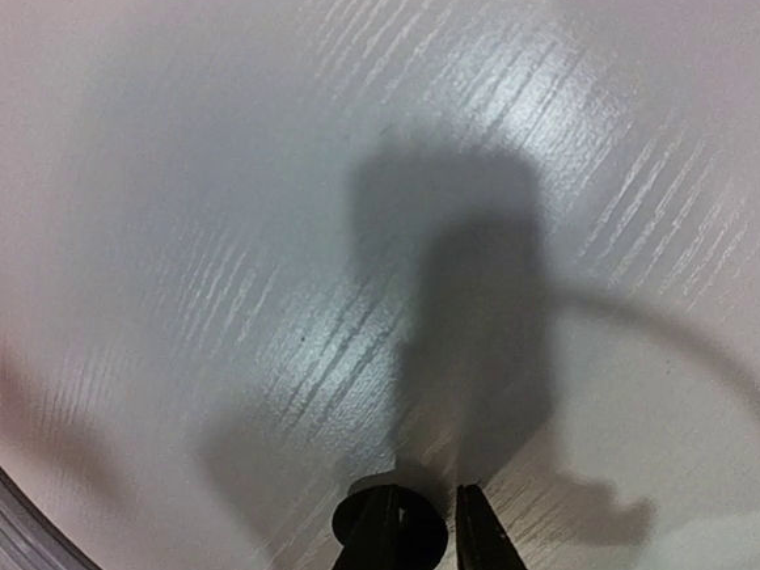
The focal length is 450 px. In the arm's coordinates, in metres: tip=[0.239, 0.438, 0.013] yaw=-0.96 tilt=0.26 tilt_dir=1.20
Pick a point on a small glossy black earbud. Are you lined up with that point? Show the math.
Small glossy black earbud: at (422, 553)
Spot straight below the gripper: (427, 498)
Gap right in the picture ≈ -0.001 m
Gap up in the picture ≈ -0.015 m
Picture right, in the arm's axes = (cos(yaw), sin(yaw)) = (cos(-0.96), sin(-0.96)) = (0.574, -0.819)
Picture up, in the arm's axes = (-sin(yaw), cos(yaw)) = (0.819, 0.574)
Move = gap right × picture right + gap up × picture up = -0.001 × (0.574, -0.819) + (-0.015) × (0.819, 0.574) = (-0.013, -0.008) m
Target = tip + move = (0.239, 0.438) + (-0.013, -0.008) = (0.226, 0.430) m
Distance to move = √((-0.013)² + (-0.008)²) = 0.015 m
Lined up (within 0.02 m)? 0.015 < 0.02, so yes
